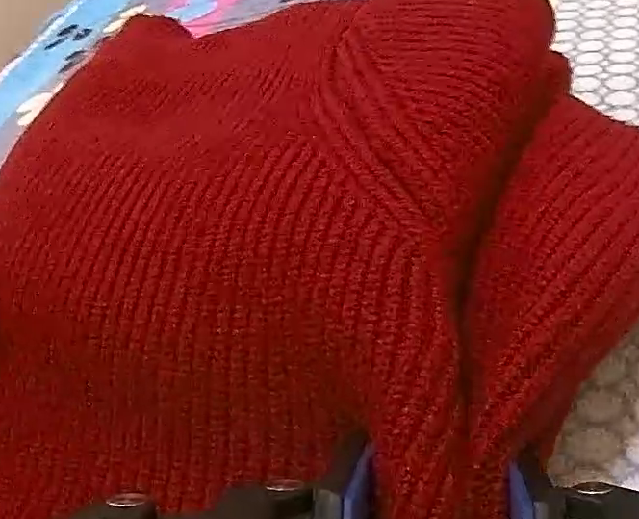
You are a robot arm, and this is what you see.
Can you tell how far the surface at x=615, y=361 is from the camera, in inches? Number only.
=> 8.3
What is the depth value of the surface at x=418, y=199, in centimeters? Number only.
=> 19.3
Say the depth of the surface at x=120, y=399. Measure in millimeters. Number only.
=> 198
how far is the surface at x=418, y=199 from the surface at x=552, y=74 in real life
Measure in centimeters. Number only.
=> 9.9
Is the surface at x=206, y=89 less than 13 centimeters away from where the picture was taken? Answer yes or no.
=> No
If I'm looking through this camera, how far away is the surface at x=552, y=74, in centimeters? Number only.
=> 25.3
